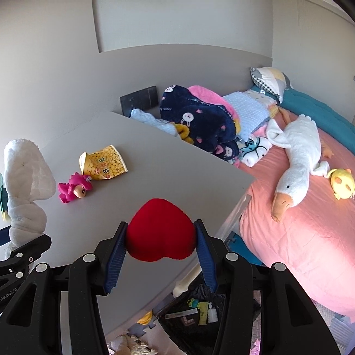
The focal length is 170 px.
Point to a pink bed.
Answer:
(325, 218)

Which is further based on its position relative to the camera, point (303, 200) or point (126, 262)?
point (303, 200)

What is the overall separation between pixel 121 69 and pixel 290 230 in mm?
893

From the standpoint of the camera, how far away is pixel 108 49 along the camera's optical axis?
1.243 feet

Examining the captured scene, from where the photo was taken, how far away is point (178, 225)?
0.104 meters

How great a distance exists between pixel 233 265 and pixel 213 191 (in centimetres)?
20.9

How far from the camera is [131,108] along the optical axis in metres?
0.571

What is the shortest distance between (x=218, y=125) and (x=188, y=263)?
0.423 m

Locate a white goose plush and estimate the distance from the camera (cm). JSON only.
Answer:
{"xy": [294, 161], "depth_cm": 65.1}

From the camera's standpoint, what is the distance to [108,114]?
1.637 ft

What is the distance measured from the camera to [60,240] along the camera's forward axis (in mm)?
197

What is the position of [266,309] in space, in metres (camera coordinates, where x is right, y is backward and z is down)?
(0.042, -0.049, 0.057)

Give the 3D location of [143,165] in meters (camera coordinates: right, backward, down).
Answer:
(-0.065, -0.315, -0.023)

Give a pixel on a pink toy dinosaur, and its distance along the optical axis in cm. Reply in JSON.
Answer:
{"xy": [73, 188], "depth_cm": 23.3}

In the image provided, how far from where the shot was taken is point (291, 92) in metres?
1.249

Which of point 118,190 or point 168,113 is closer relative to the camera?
point 118,190

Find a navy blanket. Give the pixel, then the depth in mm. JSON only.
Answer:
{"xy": [199, 123], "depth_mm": 510}

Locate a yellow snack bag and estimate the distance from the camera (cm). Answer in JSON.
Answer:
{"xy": [103, 163], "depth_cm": 30.1}

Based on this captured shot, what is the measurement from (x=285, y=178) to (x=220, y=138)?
339mm

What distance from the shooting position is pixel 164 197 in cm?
26.4

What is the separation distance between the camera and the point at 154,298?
0.520 ft

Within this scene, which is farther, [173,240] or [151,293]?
[151,293]

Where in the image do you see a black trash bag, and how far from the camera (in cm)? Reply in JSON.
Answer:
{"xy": [194, 311], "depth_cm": 63.4}
